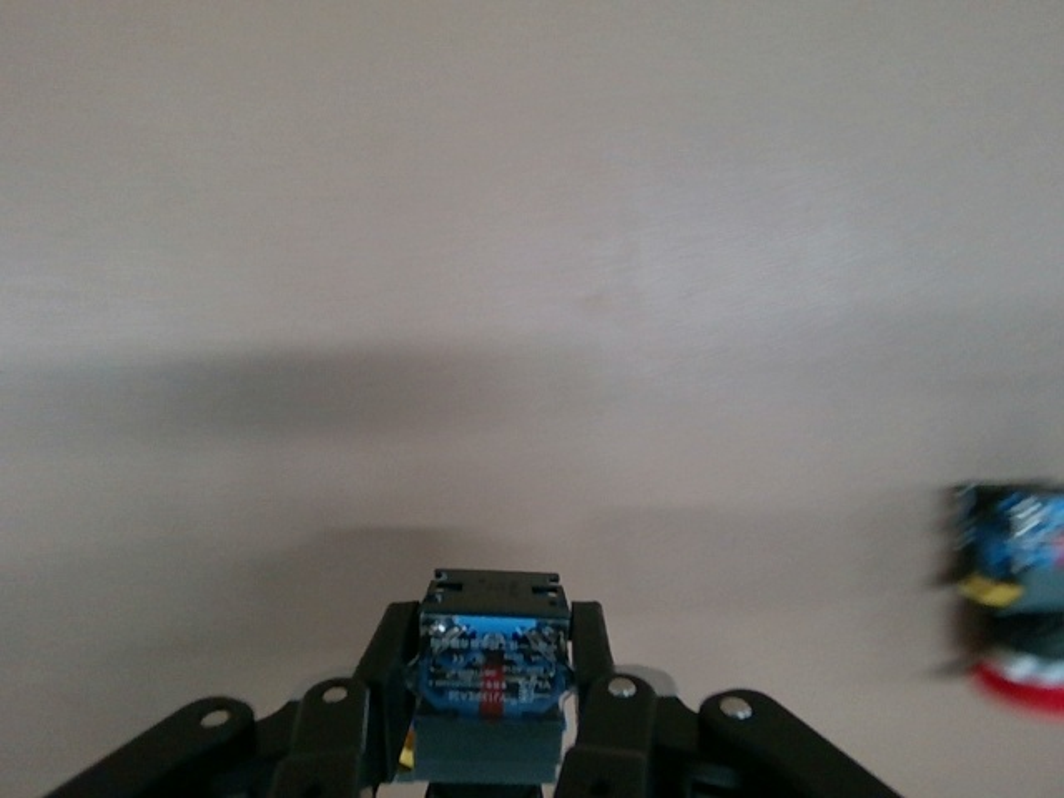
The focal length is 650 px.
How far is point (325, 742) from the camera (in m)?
0.10
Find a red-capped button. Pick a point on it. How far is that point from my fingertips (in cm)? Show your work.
Where the fingertips would meet: at (493, 635), depth ≈ 16.4 cm
Red-capped button: at (1014, 599), depth ≈ 21.4 cm
Forward = object depth − fingertip depth = 21.4 − 16.4 = 5.0 cm
Right of the fingertips ≈ 17.2 cm
Down from the fingertips ≈ 0.7 cm
Straight-line distance = √(forward² + right² + down²) = √(5.0² + 17.2² + 0.7²) = 17.9 cm
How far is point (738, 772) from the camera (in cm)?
9.9
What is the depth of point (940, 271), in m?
0.23
